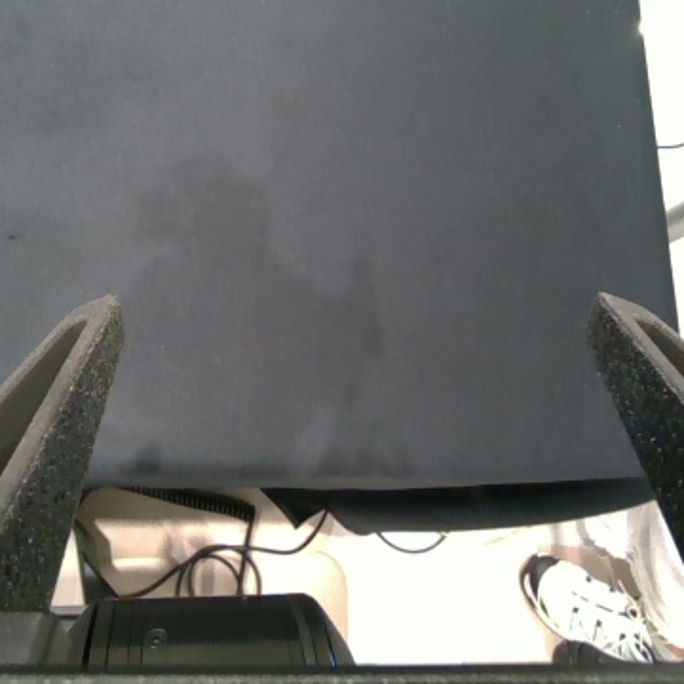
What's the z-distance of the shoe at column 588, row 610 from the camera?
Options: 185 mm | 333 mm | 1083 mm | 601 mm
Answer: 1083 mm
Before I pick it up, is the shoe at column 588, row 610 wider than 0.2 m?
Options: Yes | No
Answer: No
